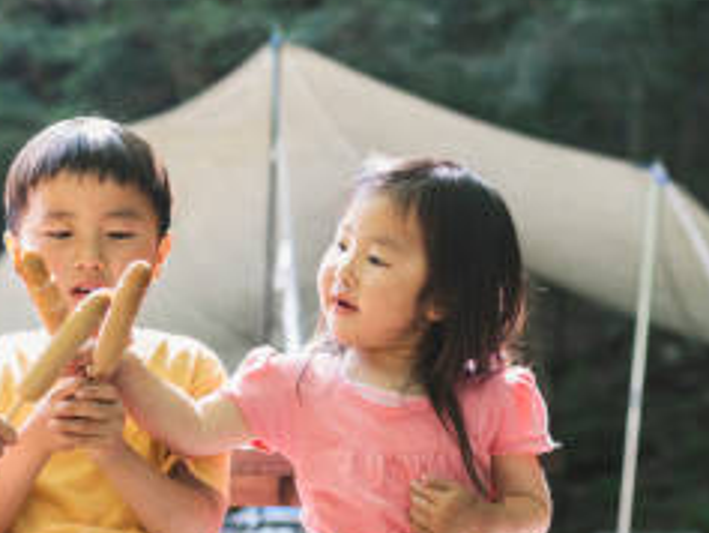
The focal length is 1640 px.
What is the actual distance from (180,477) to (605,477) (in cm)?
748

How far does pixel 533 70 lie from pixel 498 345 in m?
7.23

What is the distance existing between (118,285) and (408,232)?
351 millimetres

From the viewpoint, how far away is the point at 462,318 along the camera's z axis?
1.90 metres

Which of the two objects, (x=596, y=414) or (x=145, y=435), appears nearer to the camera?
(x=145, y=435)

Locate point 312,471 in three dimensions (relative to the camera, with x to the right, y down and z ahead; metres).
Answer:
(-0.05, 0.23, 1.87)

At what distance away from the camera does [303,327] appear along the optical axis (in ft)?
18.4

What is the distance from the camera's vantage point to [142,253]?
194 centimetres

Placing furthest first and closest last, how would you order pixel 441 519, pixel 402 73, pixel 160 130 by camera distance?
1. pixel 402 73
2. pixel 160 130
3. pixel 441 519

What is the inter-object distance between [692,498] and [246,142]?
4.03m

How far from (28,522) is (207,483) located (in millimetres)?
209

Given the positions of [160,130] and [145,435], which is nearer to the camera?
[145,435]

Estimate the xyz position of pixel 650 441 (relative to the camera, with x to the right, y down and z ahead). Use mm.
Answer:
(1649, 981, 9541)

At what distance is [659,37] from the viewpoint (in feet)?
32.3

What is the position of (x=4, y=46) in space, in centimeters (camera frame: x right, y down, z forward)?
(-201, -127, 930)

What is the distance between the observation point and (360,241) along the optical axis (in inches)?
75.0

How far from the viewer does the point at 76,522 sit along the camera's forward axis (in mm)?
1835

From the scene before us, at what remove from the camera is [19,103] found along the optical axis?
934cm

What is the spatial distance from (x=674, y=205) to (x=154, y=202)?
12.6 feet

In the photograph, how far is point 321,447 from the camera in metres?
1.87

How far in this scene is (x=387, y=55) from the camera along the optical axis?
8.83 m

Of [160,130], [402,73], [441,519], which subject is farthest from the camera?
[402,73]

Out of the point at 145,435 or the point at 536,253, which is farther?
the point at 536,253
